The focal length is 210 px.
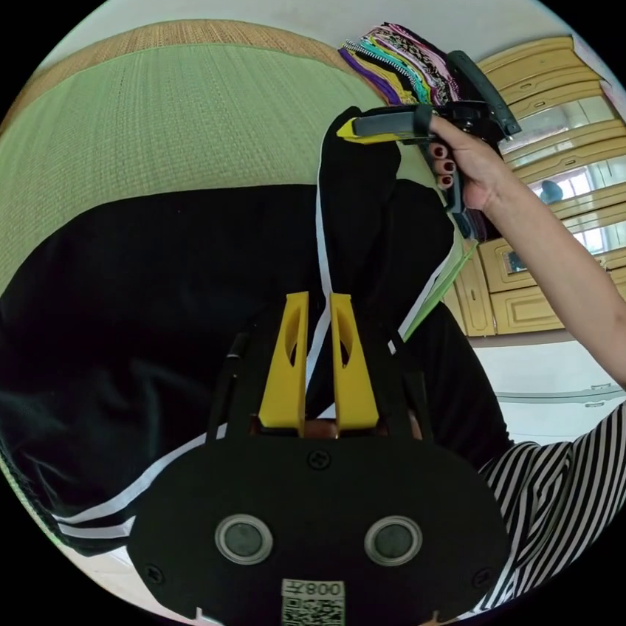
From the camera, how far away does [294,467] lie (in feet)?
0.15

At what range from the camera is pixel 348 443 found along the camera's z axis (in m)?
0.05

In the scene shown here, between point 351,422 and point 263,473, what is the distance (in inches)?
1.28

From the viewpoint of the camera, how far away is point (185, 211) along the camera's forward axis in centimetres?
15.2

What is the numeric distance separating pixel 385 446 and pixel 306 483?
0.95 inches

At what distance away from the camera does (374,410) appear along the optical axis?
0.218 ft

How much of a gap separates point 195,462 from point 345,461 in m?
0.04

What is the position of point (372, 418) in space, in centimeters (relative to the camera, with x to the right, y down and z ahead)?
(2.0, 3.6, 6.4)

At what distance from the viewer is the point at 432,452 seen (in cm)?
4.7

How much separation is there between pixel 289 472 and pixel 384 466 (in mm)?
26

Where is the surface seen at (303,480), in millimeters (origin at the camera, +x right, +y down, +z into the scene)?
(-3, 44, 44)

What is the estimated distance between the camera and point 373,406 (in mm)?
68

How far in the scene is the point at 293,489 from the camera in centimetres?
4.2

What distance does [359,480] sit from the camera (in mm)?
43

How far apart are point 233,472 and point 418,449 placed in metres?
0.05

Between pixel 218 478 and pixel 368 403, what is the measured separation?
0.05 meters

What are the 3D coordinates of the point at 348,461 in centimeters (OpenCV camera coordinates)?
(0.9, 4.0, 4.8)

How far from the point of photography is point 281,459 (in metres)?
0.05
